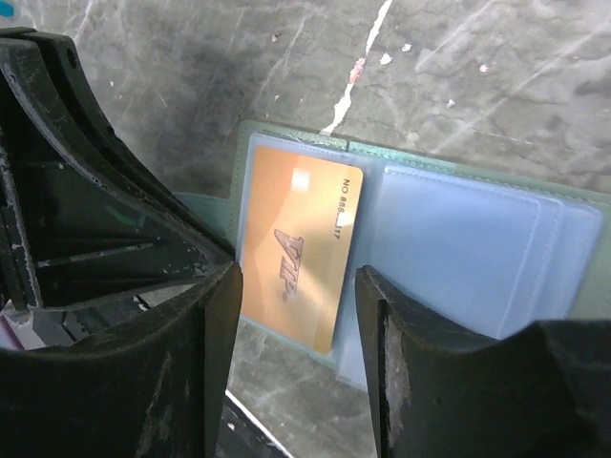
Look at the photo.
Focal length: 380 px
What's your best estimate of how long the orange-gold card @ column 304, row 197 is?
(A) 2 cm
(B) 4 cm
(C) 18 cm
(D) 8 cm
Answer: D
